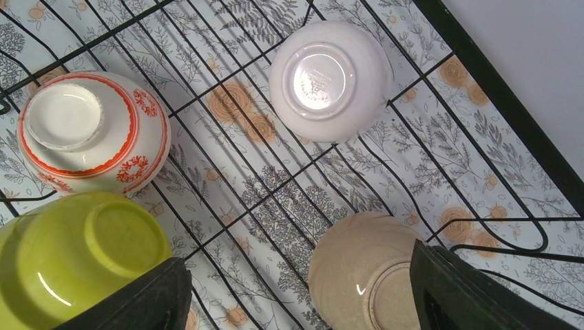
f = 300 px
Input: Grasp planning: width of the white bowl @ (331,77) (centimeters)? Digits only.
Output: 10.1
Input: Which one is deeper in the image, the white bowl @ (331,77) or the yellow-green bowl @ (82,245)?
Output: white bowl
